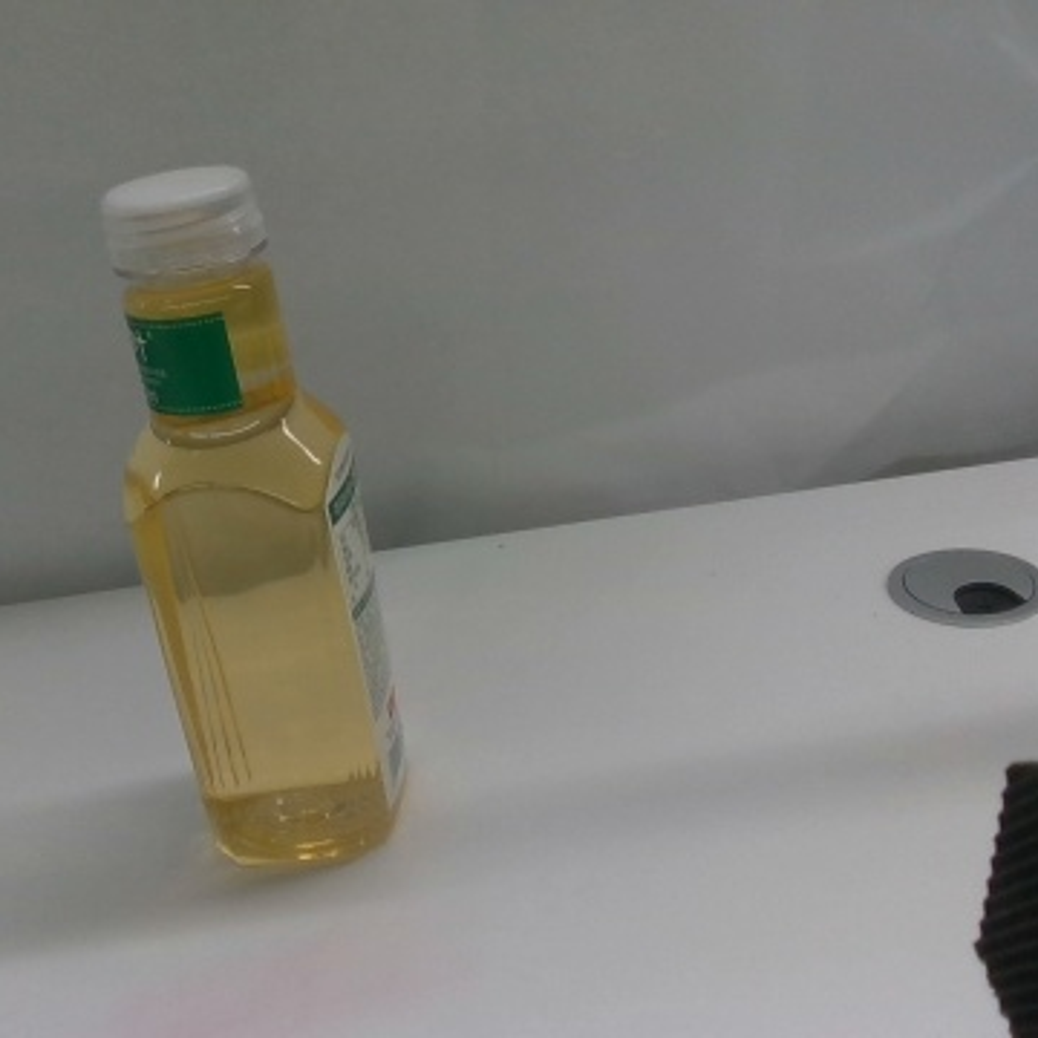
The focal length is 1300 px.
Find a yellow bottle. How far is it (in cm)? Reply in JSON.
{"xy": [255, 534], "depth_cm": 33.7}
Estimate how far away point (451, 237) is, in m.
0.548
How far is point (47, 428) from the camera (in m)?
0.570
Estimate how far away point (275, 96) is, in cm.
51.6
